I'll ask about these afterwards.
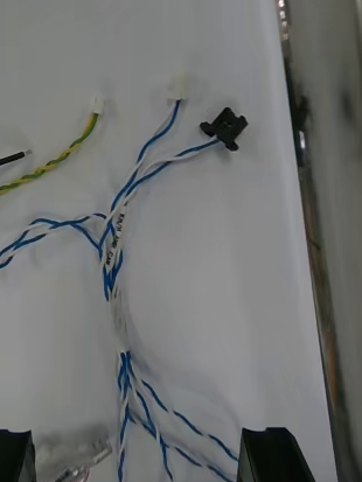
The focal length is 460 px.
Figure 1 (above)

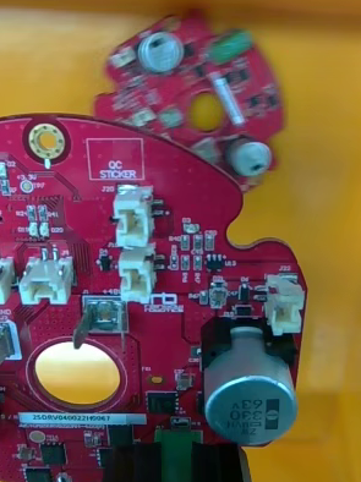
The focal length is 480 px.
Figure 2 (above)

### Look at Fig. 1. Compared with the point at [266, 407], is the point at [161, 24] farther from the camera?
No.

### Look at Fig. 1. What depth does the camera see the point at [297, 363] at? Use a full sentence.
From the lens, the point at [297, 363] is about 16.3 centimeters away.

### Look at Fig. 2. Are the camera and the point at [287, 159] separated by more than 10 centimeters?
Yes.

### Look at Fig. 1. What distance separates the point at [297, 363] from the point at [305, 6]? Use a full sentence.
Measured in 3D, the distance from the point at [297, 363] to the point at [305, 6] is 11.4 centimeters.

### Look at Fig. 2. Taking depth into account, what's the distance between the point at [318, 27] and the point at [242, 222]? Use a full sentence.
The real-world distance between the point at [318, 27] and the point at [242, 222] is approximately 10.2 centimeters.

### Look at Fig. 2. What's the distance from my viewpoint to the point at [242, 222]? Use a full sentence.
By my estimate, the point at [242, 222] is 26.0 centimeters from the camera.

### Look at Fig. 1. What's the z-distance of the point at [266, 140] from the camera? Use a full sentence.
The distance between the lens and the point at [266, 140] is 14.7 centimeters.

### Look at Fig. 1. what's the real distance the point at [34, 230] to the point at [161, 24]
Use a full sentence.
Taking depth into account, the point at [34, 230] and the point at [161, 24] are 7.8 centimeters apart.

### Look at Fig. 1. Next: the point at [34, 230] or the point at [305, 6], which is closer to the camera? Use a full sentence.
Of the point at [34, 230] and the point at [305, 6], nearest the camera position is the point at [305, 6].

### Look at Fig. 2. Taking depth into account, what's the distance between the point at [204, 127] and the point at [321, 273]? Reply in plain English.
Straight-line distance, the point at [204, 127] to the point at [321, 273]: 10.9 centimeters.

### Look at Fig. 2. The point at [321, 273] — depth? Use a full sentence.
The range from the camera to the point at [321, 273] is 27.6 centimeters.

